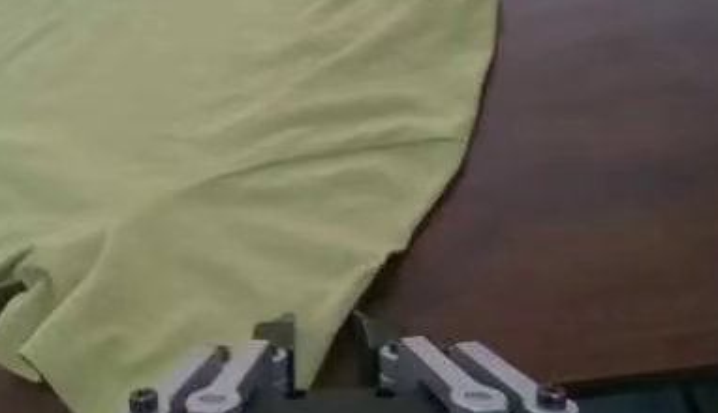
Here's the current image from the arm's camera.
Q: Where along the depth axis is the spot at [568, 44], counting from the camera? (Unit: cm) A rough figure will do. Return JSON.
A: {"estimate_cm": 34}
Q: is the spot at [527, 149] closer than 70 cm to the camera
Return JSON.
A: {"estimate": true}
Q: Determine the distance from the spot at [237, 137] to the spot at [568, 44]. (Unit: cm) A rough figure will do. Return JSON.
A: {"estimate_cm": 19}
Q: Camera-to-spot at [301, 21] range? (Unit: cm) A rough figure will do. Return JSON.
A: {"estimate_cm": 40}
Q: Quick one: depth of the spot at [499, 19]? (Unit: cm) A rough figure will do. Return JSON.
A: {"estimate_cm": 37}
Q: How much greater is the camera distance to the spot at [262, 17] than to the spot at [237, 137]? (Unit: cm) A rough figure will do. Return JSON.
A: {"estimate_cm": 8}
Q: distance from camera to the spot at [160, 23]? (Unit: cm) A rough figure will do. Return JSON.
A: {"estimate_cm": 43}
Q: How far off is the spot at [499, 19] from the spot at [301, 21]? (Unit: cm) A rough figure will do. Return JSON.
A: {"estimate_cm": 12}
